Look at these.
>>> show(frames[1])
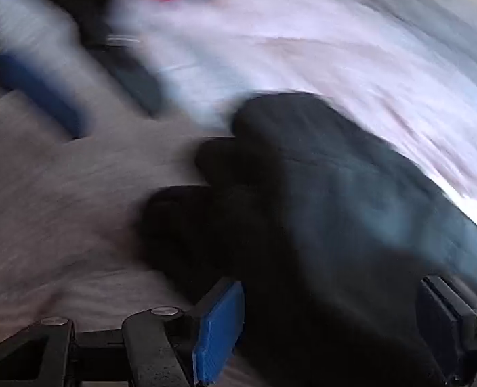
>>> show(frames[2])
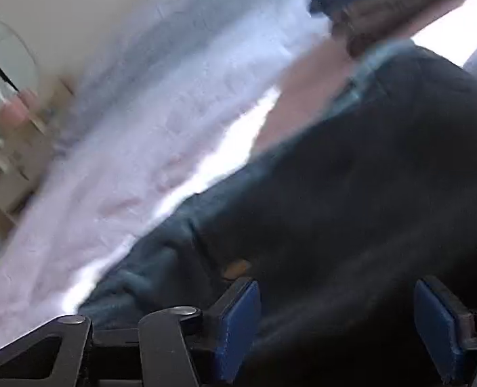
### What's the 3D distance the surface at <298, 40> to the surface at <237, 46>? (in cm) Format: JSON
{"value_cm": 30.4}

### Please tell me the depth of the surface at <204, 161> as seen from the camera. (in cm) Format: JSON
{"value_cm": 69.5}

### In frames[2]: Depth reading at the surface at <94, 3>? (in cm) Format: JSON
{"value_cm": 218.0}

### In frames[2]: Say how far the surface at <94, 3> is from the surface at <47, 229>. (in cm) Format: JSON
{"value_cm": 148.5}

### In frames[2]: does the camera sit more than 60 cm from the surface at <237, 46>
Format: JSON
{"value": true}

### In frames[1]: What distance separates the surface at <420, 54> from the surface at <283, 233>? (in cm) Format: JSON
{"value_cm": 112.0}

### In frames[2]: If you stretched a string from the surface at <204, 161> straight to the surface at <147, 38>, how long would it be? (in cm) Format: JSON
{"value_cm": 116.2}

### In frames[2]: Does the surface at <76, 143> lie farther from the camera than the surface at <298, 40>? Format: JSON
{"value": true}

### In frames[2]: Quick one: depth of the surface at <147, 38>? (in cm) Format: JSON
{"value_cm": 170.9}

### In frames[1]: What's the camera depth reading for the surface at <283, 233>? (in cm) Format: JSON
{"value_cm": 16.8}

